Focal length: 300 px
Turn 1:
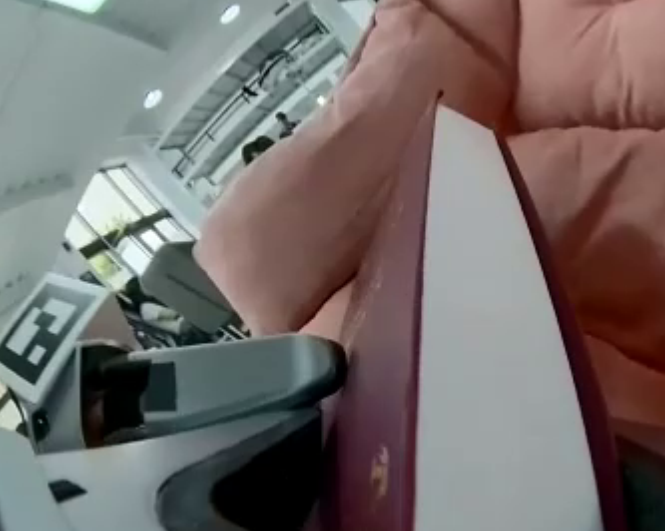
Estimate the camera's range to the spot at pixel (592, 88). about 0.174 m
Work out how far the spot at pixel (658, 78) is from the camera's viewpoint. about 0.118 m
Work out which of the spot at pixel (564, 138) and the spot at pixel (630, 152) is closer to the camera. the spot at pixel (630, 152)
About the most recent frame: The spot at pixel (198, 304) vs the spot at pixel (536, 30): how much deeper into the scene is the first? about 1.122 m
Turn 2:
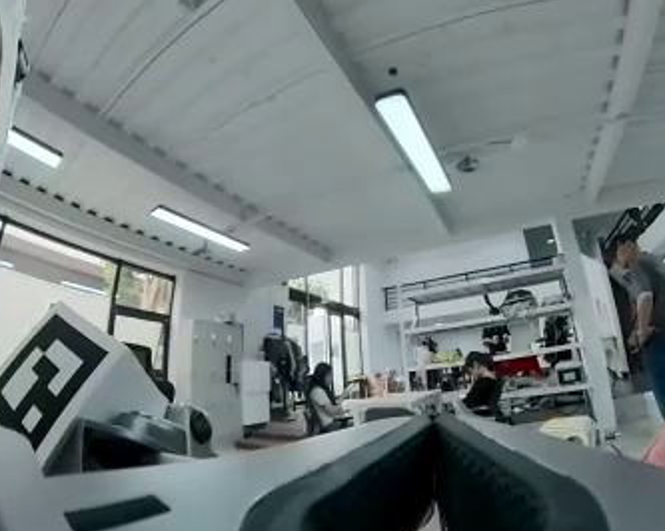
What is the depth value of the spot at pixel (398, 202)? about 3.278 m
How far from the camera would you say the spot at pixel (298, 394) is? about 5.180 m
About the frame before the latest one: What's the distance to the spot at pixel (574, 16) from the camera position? about 0.176 m
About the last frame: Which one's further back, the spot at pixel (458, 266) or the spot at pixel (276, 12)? the spot at pixel (458, 266)
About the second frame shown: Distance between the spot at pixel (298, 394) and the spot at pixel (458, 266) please about 3.468 m
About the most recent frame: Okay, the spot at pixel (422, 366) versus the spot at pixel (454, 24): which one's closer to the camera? the spot at pixel (454, 24)
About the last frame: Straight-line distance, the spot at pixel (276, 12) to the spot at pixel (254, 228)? about 2.453 m
